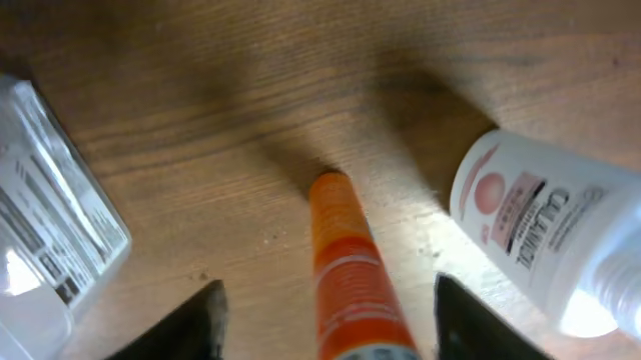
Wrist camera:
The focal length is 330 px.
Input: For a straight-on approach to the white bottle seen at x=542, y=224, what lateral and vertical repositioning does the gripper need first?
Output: Approximately 8.8 cm right and 0.2 cm up.
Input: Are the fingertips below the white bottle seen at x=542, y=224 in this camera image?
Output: Yes.
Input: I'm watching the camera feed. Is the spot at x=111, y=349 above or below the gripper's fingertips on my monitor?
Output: The spot at x=111, y=349 appears below the gripper's fingertips in the picture.
